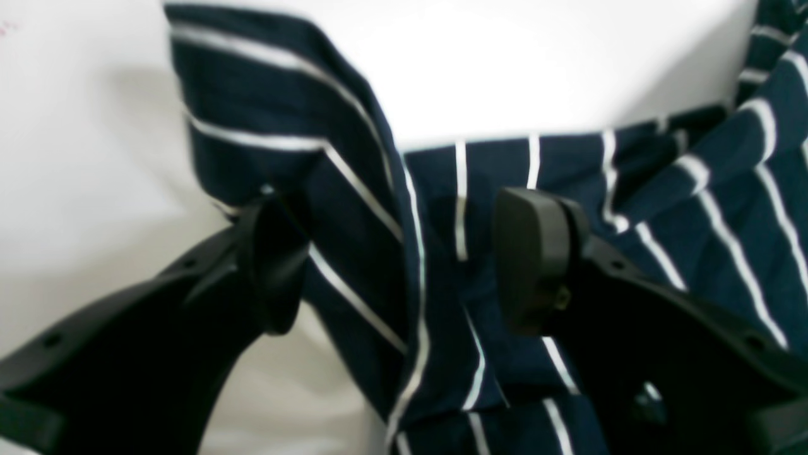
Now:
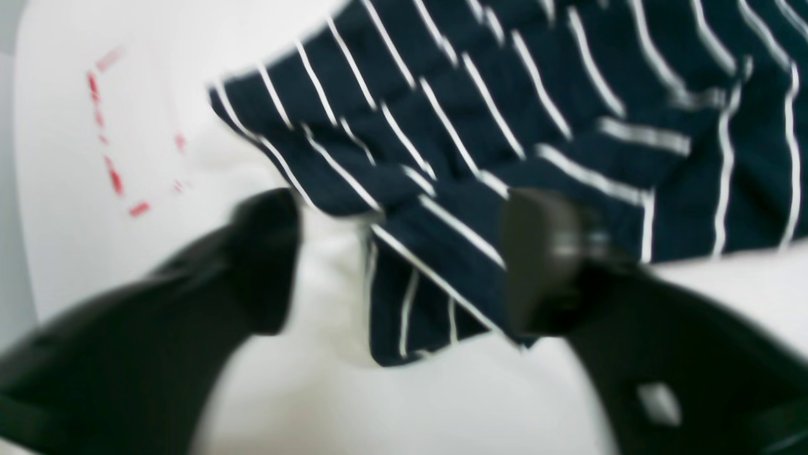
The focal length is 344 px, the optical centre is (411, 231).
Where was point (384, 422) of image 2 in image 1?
out of view
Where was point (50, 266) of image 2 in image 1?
out of view
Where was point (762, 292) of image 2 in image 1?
hidden
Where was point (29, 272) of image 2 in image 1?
out of view
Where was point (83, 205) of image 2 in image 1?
out of view
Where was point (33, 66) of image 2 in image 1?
out of view
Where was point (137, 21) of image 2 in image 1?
out of view
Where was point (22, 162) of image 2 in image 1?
out of view
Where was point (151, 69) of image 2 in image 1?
out of view
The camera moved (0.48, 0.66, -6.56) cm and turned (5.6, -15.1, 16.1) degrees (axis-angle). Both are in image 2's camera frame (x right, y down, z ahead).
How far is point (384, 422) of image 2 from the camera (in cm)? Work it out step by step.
Match in image 1: out of view, so can't triangulate
Depth ≈ 20.7 cm
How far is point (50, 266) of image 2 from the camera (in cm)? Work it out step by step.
Match in image 1: out of view, so can't triangulate
Depth ≈ 31.8 cm
